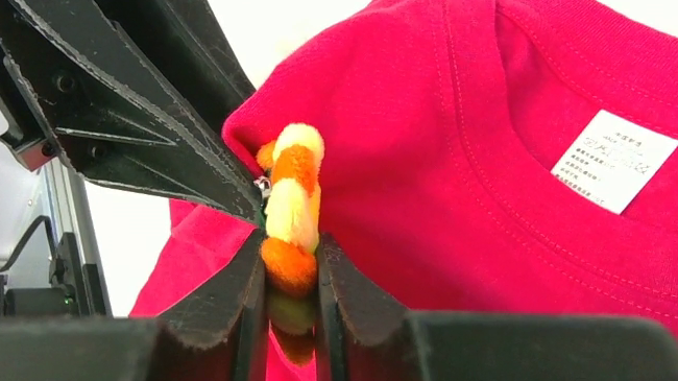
forward TCP travel left to the white label at [615, 155]: 2.0 cm
L/R offset from the fingertips to the white label at [615, 155]: 10.7 cm right
the red cloth at [450, 87] lateral side vs the fingertips: right
